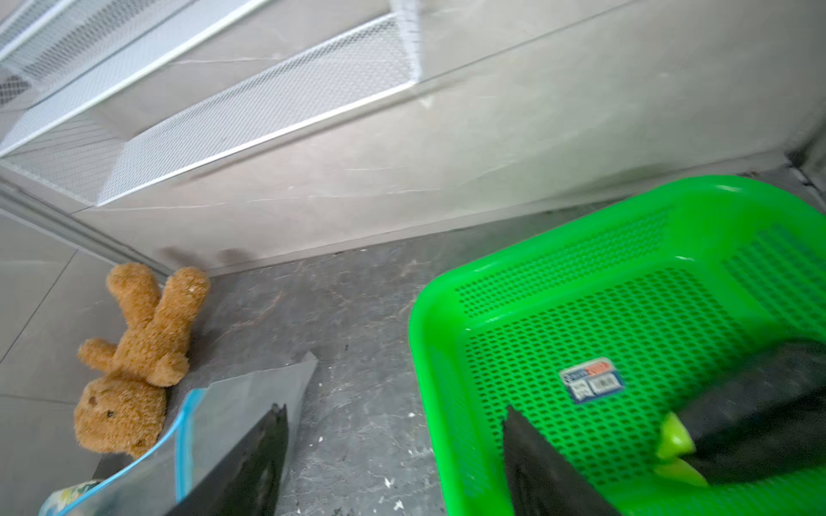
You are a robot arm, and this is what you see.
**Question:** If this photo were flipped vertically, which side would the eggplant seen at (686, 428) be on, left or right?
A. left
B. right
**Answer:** B. right

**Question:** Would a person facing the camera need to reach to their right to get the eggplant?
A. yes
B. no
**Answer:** B. no

